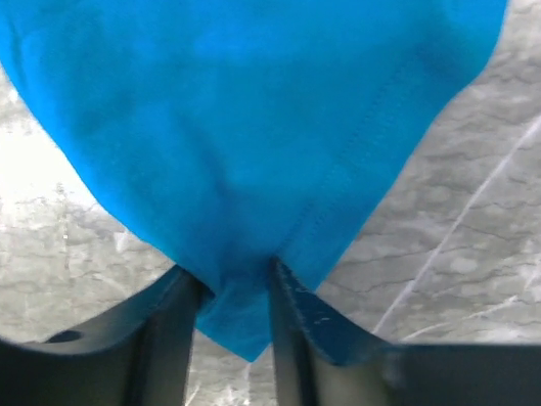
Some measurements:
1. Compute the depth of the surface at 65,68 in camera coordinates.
12 centimetres.
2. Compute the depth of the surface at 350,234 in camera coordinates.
15 centimetres.
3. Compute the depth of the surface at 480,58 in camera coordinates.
13 centimetres.
